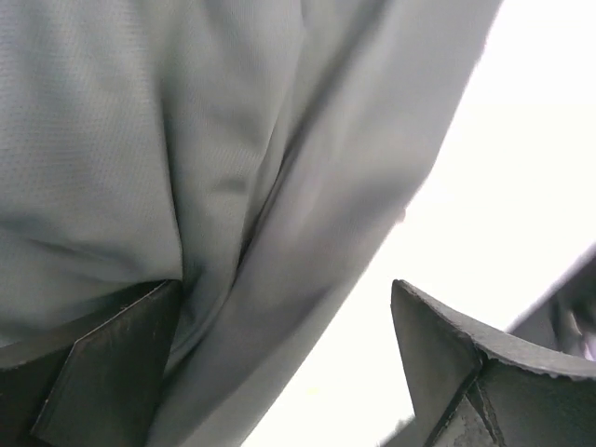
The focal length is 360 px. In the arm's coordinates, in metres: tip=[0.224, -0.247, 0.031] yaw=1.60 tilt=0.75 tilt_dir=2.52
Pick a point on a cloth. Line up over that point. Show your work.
Cloth: at (235, 148)
Where the gripper would land: (271, 276)
Error right in the picture ≈ -0.017 m
Error up in the picture ≈ 0.055 m
Picture right, in the arm's axes = (cos(yaw), sin(yaw)) = (cos(1.60), sin(1.60)) = (-0.029, 1.000)
Picture up, in the arm's axes = (-sin(yaw), cos(yaw)) = (-1.000, -0.029)
Move = error right × picture right + error up × picture up = -0.017 × (-0.029, 1.000) + 0.055 × (-1.000, -0.029) = (-0.055, -0.019) m
Target = tip + move = (0.224, -0.247) + (-0.055, -0.019) = (0.169, -0.266) m
Distance to move = √((-0.055)² + (-0.019)²) = 0.058 m
Already lined up (within 0.02 m)? 0.058 ≥ 0.02, so no
